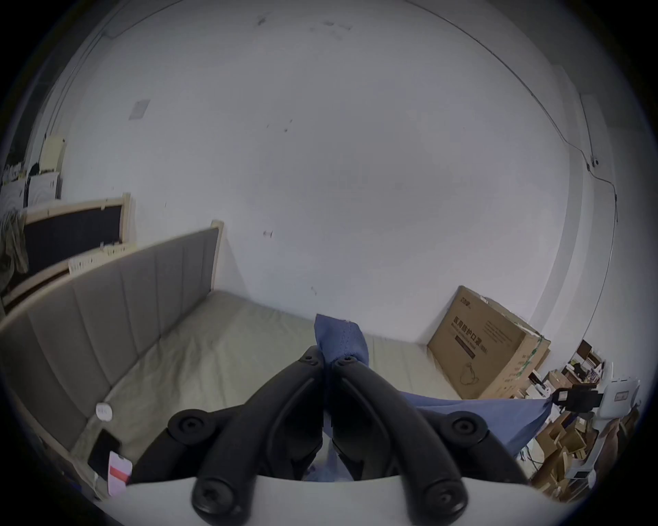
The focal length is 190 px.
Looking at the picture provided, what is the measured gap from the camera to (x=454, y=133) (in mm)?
839

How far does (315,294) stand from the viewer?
3.596ft

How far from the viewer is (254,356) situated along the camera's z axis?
2.252 feet

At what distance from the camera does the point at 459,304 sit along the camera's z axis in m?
1.090

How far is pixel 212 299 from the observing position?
92.4 centimetres

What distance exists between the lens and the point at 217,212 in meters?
0.931

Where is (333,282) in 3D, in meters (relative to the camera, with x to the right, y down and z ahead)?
(0.024, 0.105, 1.082)

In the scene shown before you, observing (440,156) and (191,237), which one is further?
(440,156)

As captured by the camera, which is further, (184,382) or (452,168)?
(452,168)

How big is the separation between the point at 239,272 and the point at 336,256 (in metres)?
0.553

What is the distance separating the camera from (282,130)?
2.731 ft

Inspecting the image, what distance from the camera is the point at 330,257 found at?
1041 millimetres

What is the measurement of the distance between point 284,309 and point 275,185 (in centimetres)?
70.1

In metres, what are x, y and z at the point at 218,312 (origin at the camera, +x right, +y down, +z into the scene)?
(-0.548, 0.241, 0.848)

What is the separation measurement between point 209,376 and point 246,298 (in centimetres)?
58.8

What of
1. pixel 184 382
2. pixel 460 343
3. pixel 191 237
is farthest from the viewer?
pixel 460 343

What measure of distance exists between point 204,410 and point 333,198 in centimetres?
102.4

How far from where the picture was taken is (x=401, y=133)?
2.794ft

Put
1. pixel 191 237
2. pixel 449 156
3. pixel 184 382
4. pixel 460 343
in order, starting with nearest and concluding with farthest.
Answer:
pixel 184 382
pixel 191 237
pixel 449 156
pixel 460 343

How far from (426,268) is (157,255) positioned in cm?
129.9

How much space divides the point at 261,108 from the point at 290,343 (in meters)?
1.209

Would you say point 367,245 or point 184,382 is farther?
point 367,245

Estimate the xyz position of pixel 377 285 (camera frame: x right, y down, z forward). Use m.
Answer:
(0.276, 0.126, 1.100)
